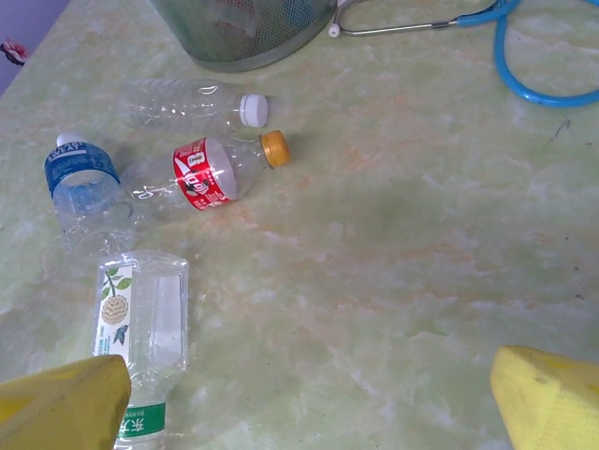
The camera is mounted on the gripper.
In Hebrew reading order, which of the white cap at (255, 105) or the blue wrap label at (71, 158) would be read last?
A) the white cap B) the blue wrap label
B) the blue wrap label
If I poke the right side of the white cap at (255, 105), as seen in the image, does it move closer to the blue wrap label at (71, 158)?
A) yes B) no
A) yes
